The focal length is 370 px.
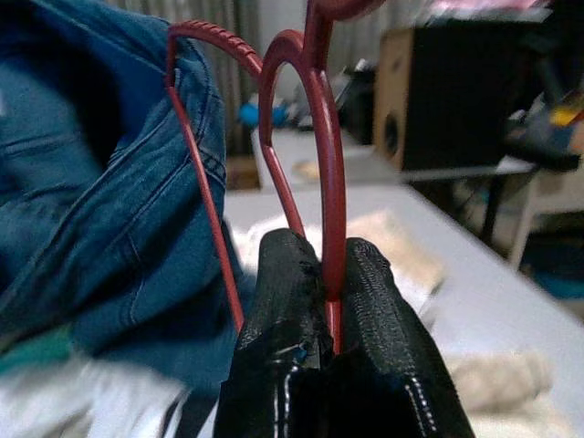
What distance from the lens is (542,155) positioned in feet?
2.947

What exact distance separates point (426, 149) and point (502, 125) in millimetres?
194

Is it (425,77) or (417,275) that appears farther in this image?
(425,77)

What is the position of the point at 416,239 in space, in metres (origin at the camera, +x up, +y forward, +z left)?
(-0.040, 0.619, -0.206)

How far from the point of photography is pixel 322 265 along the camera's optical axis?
79mm

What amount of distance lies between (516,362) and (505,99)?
0.762 metres

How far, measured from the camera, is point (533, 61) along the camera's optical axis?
0.983 metres

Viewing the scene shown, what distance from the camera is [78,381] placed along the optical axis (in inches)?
10.15

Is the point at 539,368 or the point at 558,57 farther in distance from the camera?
the point at 558,57

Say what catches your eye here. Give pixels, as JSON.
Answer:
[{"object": "red hanger", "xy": [315, 118]}]

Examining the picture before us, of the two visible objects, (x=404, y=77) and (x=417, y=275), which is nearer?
(x=417, y=275)

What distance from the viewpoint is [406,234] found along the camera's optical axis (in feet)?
2.075

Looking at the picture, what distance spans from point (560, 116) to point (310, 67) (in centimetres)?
113.5

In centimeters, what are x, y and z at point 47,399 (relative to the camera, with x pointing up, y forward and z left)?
(-12.3, 24.9, 16.5)

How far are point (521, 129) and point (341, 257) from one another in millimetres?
1135

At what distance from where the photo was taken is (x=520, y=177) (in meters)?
0.940

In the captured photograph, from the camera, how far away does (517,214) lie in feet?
3.192

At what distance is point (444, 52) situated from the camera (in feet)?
2.712
